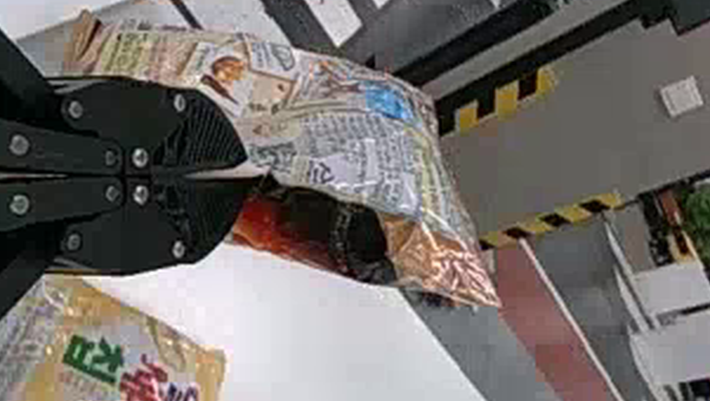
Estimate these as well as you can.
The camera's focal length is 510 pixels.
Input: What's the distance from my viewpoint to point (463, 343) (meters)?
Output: approx. 2.274 m
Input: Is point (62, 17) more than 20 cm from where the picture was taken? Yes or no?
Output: yes
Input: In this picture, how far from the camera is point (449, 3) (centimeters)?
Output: approx. 422.6 cm
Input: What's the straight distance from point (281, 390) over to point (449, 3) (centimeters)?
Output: approx. 430.4 cm
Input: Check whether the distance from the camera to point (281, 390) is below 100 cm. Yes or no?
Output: yes
